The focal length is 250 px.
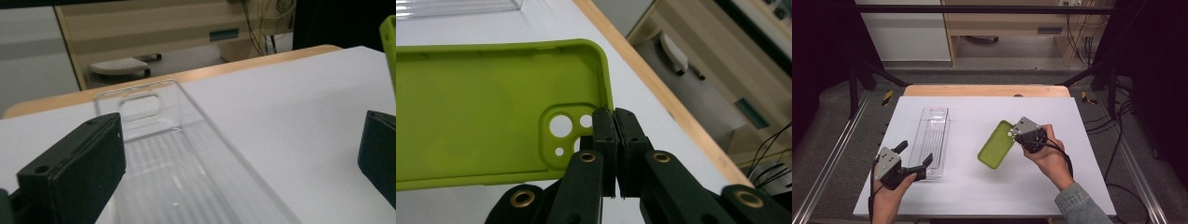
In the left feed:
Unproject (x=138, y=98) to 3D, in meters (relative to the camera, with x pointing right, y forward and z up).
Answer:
(-0.073, 0.320, 0.018)

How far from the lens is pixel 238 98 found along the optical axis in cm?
42.7

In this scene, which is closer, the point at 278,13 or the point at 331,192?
the point at 331,192

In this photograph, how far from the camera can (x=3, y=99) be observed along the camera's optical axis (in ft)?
4.347

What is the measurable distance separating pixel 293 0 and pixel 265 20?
24.5 centimetres

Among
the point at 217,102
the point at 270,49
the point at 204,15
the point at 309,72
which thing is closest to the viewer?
the point at 217,102

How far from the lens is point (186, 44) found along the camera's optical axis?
1590 mm

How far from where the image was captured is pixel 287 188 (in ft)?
0.854

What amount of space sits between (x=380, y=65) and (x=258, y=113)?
13.74 inches

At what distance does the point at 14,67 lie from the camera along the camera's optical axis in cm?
127.0

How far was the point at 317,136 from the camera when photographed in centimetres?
32.9

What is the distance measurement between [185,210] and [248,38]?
1.653 m

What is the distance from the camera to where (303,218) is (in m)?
0.230

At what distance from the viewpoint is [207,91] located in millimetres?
453

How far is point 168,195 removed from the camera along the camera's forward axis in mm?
261

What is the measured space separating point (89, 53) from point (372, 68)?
1336mm

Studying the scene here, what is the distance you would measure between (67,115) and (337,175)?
385 millimetres

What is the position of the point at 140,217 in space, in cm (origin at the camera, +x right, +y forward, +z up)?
(-5.3, 24.4, -10.0)

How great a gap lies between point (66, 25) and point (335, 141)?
1365 mm

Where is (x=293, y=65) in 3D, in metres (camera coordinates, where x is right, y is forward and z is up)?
(0.210, 0.538, 0.102)

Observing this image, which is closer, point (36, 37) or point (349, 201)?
point (349, 201)

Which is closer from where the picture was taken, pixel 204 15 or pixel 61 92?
pixel 61 92

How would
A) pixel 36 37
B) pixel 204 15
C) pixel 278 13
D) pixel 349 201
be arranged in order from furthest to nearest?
pixel 278 13
pixel 204 15
pixel 36 37
pixel 349 201
